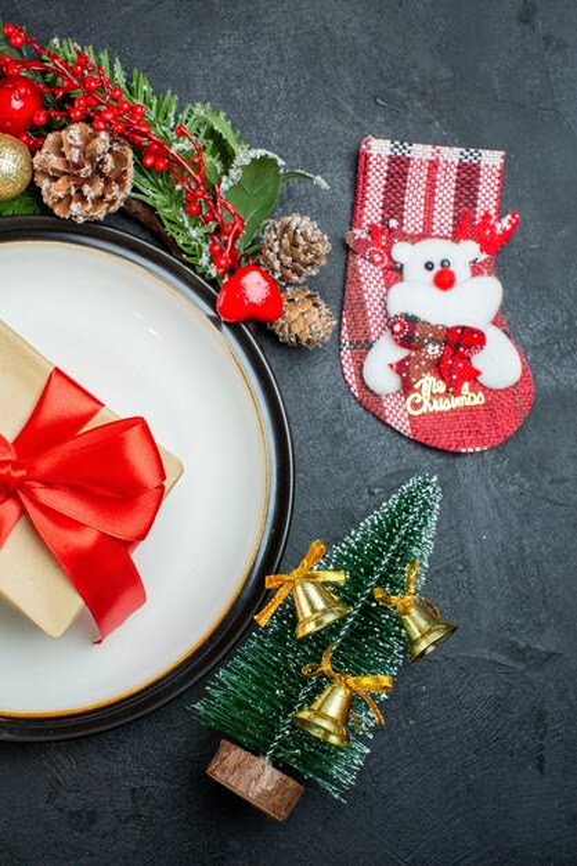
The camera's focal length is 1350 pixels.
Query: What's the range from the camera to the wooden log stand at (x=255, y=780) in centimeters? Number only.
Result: 67.5
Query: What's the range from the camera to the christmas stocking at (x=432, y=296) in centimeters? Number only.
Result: 76.8
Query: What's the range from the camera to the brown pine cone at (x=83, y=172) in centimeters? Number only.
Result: 68.7
